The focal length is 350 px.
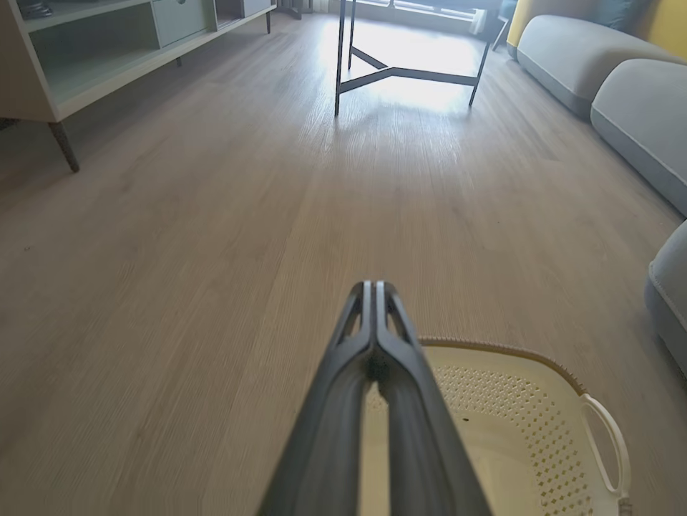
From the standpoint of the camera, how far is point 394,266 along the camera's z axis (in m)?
0.768

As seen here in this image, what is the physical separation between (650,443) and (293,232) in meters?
0.781

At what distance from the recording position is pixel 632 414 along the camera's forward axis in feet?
1.734

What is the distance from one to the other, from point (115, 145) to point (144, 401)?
33.88 inches

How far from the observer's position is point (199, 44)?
1375 millimetres

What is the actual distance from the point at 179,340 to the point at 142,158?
0.668 meters

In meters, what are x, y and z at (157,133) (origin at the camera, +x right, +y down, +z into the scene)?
(-0.588, -0.397, 1.158)

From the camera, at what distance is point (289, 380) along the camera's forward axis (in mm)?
573

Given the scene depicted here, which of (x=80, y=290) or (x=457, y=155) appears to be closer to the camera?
(x=80, y=290)

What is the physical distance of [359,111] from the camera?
138.4 centimetres

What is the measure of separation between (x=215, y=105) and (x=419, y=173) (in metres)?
0.824

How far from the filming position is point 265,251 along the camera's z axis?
785 millimetres

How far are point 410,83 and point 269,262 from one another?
1.365 metres

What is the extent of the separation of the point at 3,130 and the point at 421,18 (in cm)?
285.5

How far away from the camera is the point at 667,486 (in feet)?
1.478

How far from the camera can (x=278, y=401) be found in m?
0.548

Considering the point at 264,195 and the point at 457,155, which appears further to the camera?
the point at 457,155

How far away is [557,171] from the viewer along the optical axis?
113.2cm

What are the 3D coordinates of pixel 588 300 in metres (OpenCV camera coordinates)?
(0.540, 0.095, 0.710)

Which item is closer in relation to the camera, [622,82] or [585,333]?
[585,333]

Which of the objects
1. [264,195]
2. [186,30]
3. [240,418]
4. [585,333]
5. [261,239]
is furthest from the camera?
[186,30]

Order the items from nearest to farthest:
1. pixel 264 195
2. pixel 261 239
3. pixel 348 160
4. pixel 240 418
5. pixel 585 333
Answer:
1. pixel 240 418
2. pixel 585 333
3. pixel 261 239
4. pixel 264 195
5. pixel 348 160

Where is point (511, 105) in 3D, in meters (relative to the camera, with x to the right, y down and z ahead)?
(0.806, -0.738, 1.568)
